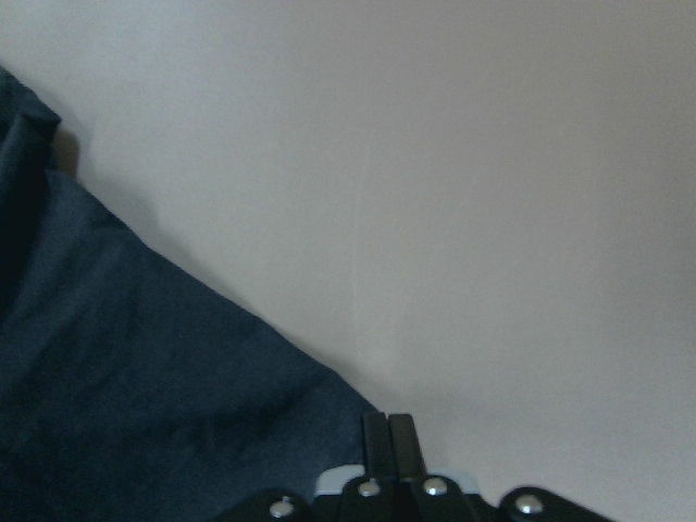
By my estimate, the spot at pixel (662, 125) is 17.9 cm from the camera.
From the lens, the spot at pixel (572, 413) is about 16.2 cm away.
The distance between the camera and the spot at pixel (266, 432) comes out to 16.7 cm.
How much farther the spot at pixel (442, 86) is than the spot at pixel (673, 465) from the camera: 2.8 cm.
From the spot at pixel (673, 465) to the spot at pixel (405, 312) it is 9.7 cm.
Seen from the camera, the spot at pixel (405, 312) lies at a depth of 17.1 cm.
